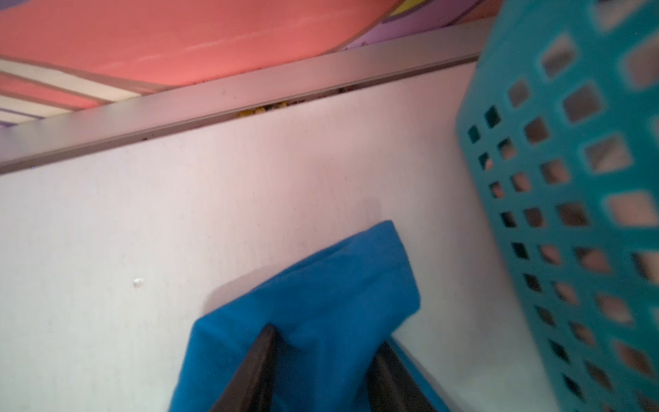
From the look of it, point x=44, y=301 is 97 mm from the camera.
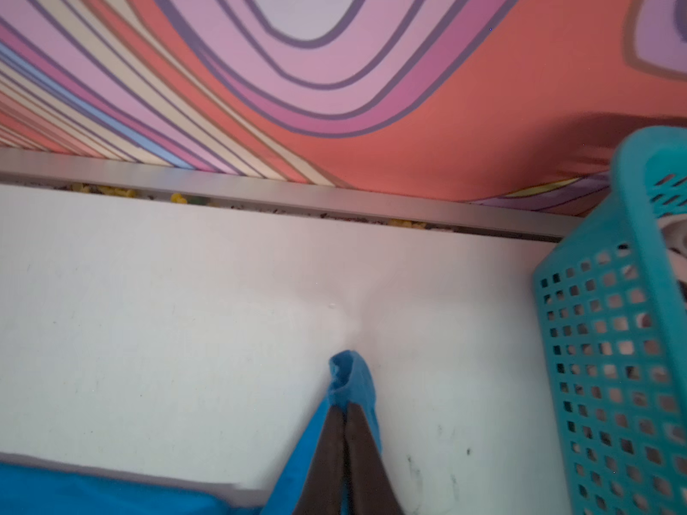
From the look of it, point x=113, y=314 is 186 mm from the camera.
